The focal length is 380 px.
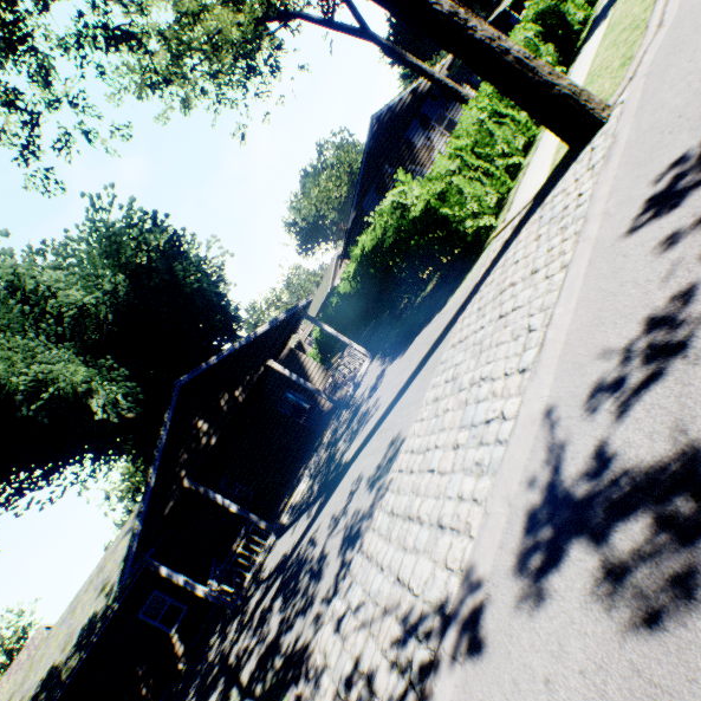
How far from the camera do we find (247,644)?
30.7 feet

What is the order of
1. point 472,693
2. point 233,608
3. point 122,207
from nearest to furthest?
point 472,693 → point 233,608 → point 122,207

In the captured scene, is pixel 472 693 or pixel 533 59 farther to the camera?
pixel 533 59

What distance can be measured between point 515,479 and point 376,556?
2.83 metres

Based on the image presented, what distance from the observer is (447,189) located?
32.1 ft

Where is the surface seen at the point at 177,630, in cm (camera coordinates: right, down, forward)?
(-709, 1147, 1586)

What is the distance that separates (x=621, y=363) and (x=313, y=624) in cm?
627

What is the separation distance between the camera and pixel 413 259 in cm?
1086

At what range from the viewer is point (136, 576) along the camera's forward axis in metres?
15.0

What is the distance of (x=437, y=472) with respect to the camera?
17.6 ft

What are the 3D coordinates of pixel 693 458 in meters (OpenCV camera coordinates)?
(2.25, 0.70, 2.50)

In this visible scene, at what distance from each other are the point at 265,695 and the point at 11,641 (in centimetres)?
6862

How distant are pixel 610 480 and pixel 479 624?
1678mm

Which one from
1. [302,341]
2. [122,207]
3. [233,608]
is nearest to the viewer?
[233,608]

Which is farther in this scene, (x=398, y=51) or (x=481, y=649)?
(x=398, y=51)

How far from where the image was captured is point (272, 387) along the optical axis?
1955 centimetres

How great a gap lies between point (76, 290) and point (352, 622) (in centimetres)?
2364

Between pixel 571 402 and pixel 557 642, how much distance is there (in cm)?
204

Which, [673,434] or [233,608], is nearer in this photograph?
[673,434]

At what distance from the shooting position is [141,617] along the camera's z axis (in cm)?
1563

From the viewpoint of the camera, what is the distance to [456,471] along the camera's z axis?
4.97m

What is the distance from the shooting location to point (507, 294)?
6627mm

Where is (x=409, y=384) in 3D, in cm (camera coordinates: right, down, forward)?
(144, 82, 924)
